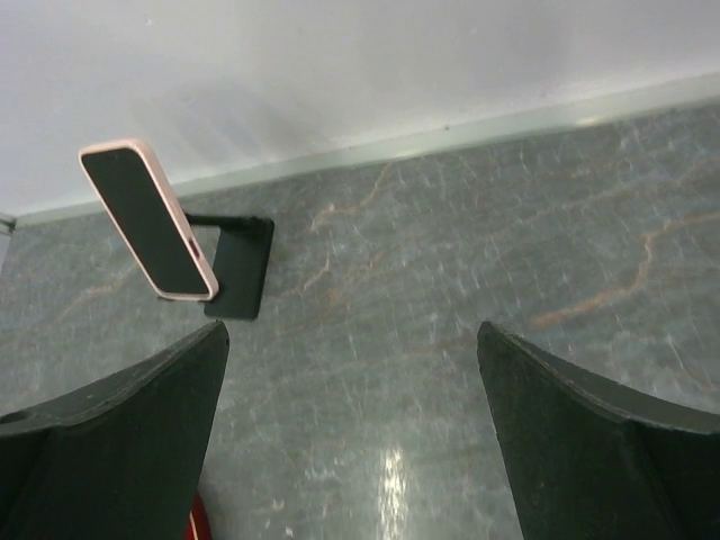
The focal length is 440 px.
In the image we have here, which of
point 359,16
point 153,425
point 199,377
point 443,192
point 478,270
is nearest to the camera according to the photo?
point 153,425

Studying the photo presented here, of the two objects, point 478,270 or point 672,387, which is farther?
point 478,270

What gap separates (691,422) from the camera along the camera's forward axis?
67 mm

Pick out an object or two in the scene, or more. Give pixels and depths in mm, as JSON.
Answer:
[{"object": "pink phone", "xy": [147, 219], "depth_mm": 370}]

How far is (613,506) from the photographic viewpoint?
0.07 meters

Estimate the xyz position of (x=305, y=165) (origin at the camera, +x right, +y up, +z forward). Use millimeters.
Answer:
(-60, 120, 505)

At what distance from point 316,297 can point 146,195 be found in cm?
17.8

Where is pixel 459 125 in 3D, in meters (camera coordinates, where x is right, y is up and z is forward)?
(0.101, 0.145, 0.436)

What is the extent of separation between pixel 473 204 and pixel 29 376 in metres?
0.63

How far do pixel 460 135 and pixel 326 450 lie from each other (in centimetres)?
32.2

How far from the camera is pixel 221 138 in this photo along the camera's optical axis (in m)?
0.49

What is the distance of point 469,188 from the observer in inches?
15.79

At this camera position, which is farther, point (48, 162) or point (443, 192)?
point (48, 162)

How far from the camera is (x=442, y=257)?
394mm

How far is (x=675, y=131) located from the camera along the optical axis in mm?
340

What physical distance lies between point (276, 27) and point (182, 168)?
0.28 metres

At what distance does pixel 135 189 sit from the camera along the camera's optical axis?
1.161 feet

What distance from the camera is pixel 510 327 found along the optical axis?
352mm
